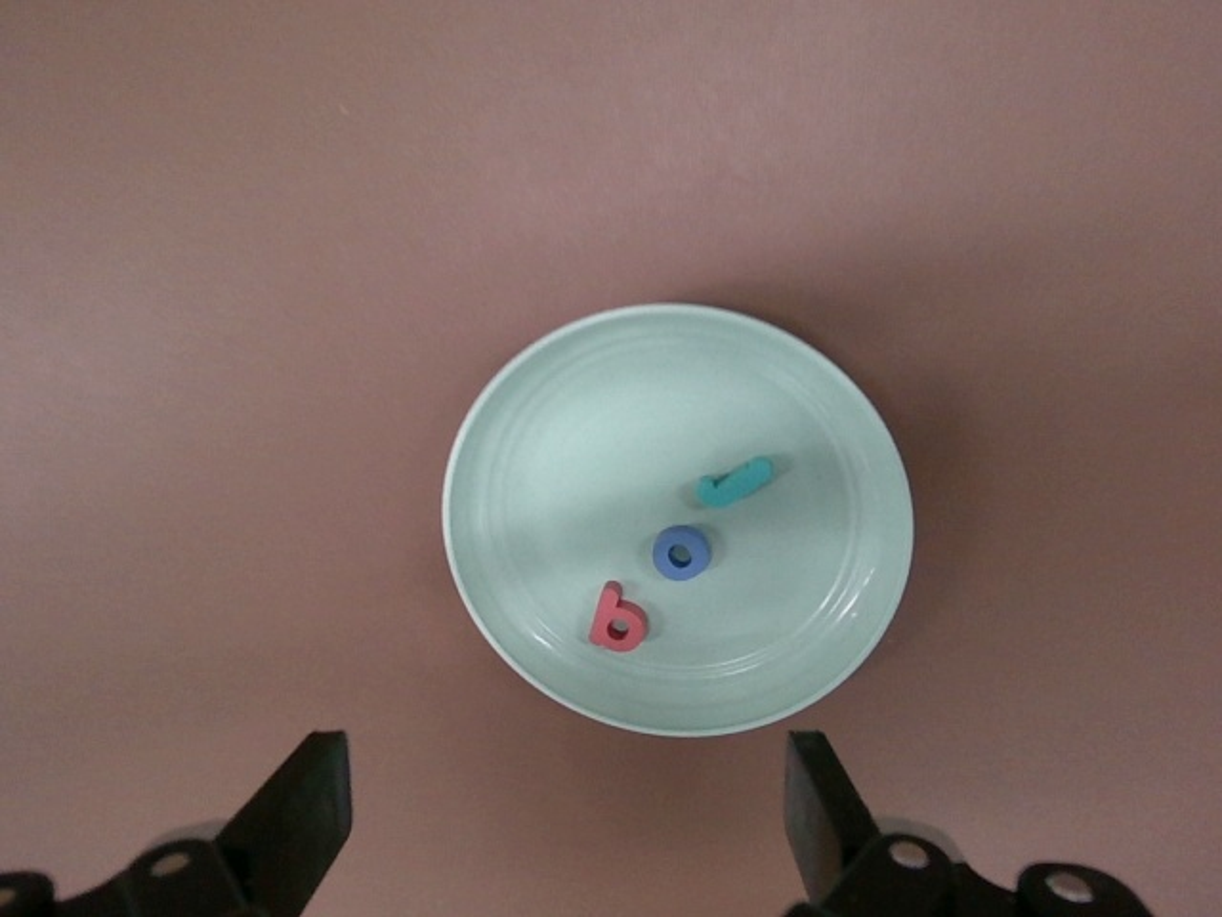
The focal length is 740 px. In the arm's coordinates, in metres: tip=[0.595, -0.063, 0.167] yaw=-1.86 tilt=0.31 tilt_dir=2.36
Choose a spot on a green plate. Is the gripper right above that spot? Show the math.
Green plate: pixel (554, 442)
Where the gripper would land: (651, 470)
Offset right in the image ≈ -0.042 m
Offset up in the image ≈ 0.012 m
Image right, in the arm's axes = (cos(yaw), sin(yaw)) = (cos(-1.86), sin(-1.86)) = (-0.285, -0.958)
Image up, in the arm's axes = (-sin(yaw), cos(yaw)) = (0.958, -0.285)
Move = offset right × image right + offset up × image up = -0.042 × (-0.285, -0.958) + 0.012 × (0.958, -0.285) = (0.023, 0.037) m
Target = tip + move = (0.595, -0.063) + (0.023, 0.037) = (0.618, -0.026) m
Distance to move = √(0.023² + 0.037²) = 0.044 m
Lined up (within 0.02 m)? 0.044 ≥ 0.02, so no
